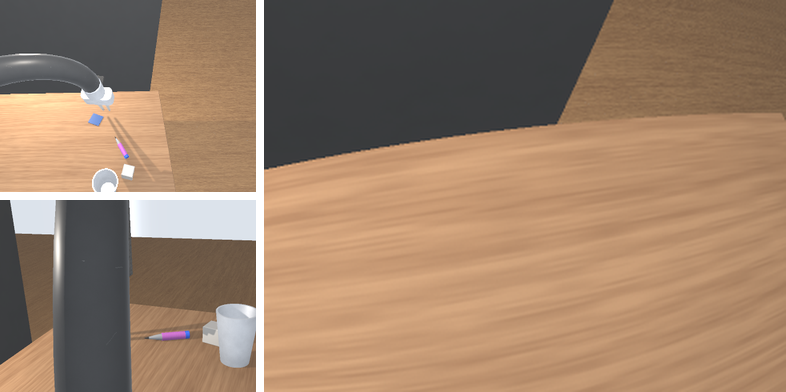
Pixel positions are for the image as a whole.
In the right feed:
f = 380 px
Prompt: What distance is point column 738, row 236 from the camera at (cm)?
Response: Maybe 18.1 cm.

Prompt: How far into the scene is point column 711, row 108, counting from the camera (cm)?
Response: 115.7 cm, roughly.

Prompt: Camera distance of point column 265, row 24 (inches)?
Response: 12.2 in.

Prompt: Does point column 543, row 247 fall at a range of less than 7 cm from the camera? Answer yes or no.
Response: no

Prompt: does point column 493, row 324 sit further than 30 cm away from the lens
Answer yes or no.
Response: no

